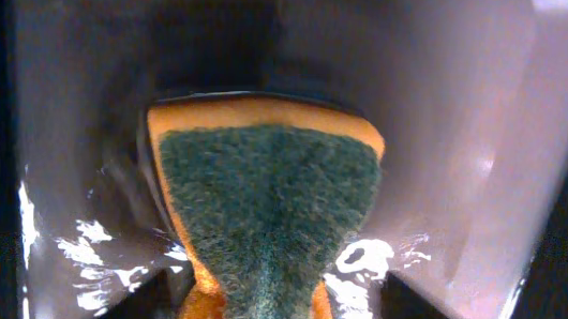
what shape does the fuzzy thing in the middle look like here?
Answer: roughly a fan, narrower toward the bottom
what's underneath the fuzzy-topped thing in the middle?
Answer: a shiny grey surface
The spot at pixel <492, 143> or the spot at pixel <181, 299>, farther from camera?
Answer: spot at pixel <492, 143>
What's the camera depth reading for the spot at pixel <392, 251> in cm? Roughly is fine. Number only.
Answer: 12
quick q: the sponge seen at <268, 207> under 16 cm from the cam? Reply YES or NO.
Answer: YES
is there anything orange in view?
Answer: yes, there is
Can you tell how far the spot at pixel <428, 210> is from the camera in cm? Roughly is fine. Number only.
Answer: 12
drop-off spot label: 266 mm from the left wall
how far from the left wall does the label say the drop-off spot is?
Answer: the label says it's 266 mm from the left wall.
